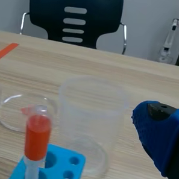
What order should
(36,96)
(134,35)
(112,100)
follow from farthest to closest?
(134,35) → (36,96) → (112,100)

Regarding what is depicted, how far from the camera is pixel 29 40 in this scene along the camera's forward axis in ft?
1.970

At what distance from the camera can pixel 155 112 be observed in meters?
0.105

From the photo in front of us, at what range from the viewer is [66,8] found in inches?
47.10

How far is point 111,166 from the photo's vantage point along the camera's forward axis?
0.290 meters

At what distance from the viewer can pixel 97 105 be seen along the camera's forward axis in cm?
27.6

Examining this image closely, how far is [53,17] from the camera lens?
118.1 cm

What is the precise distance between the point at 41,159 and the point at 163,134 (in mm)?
58

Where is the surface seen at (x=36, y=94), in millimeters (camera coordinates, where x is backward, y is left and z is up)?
(-396, 89, -8)

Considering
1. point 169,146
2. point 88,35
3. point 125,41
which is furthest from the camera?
point 88,35

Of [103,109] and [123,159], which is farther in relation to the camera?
[123,159]

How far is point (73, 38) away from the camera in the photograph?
128.3 centimetres

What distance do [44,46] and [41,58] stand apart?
74 millimetres

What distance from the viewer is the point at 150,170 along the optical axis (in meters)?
0.295

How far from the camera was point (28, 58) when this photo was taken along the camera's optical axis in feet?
1.663

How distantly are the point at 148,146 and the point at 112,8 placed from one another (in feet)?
3.696

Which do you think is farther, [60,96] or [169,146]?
[60,96]

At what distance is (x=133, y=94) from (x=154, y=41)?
1526 millimetres

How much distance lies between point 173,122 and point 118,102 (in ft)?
0.565

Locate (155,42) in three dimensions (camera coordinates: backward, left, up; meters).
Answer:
(-1.873, -0.504, 0.358)

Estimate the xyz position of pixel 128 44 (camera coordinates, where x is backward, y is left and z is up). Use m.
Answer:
(-1.769, -0.277, 0.328)

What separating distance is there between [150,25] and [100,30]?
667 mm
